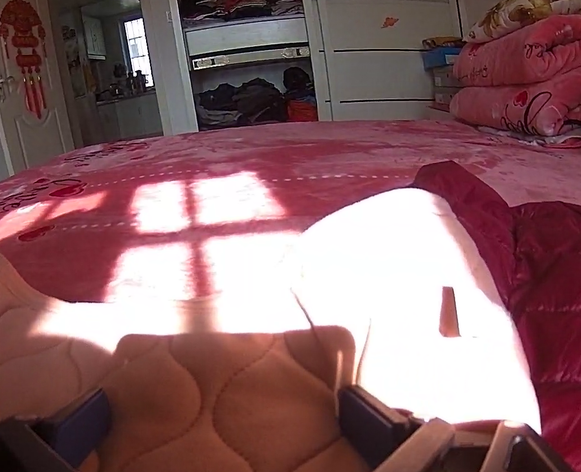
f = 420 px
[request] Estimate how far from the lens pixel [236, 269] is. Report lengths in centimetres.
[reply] ~33.7 cm.
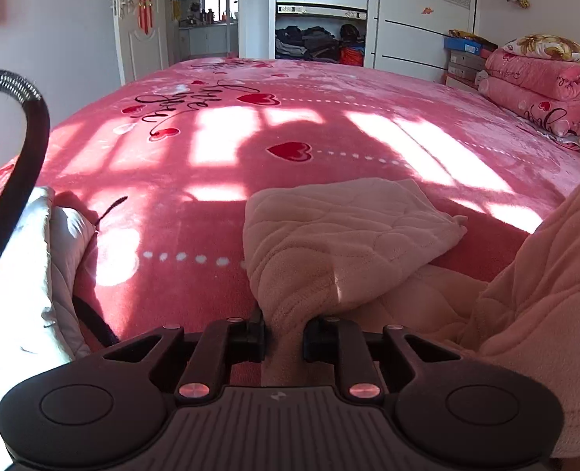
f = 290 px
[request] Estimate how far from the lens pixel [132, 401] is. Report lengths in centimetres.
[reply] ~5.1 cm.
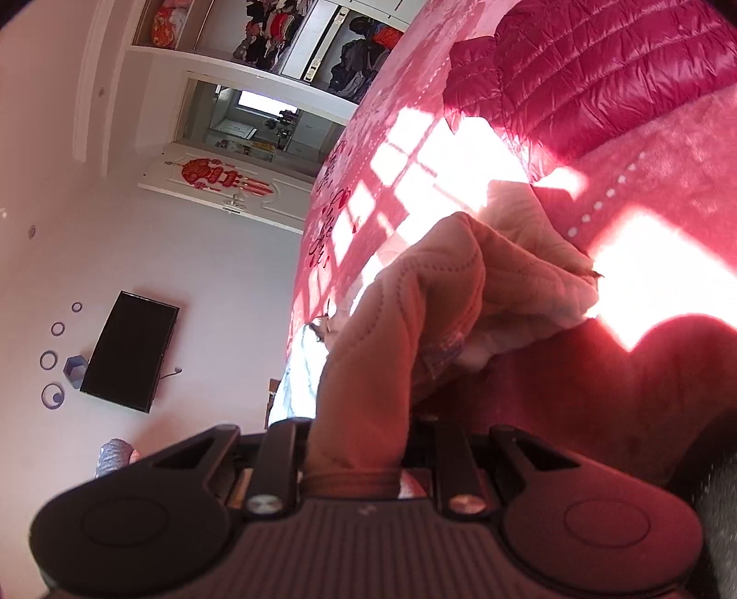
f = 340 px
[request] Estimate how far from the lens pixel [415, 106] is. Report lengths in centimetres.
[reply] ~67.0 cm.
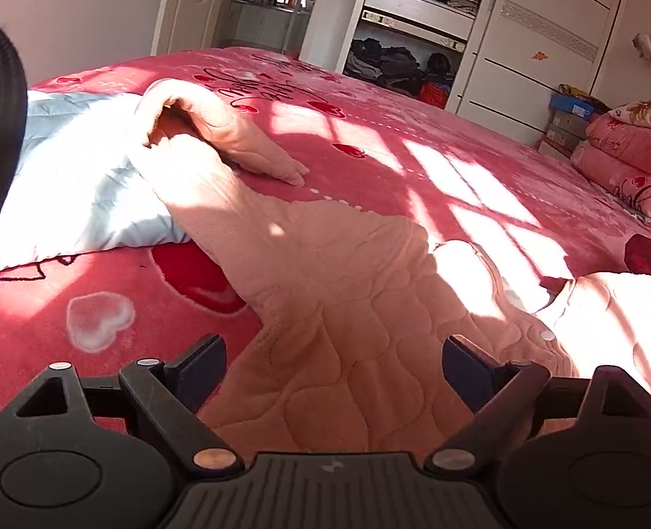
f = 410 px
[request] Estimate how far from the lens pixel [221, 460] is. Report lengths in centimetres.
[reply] ~6.1 cm.
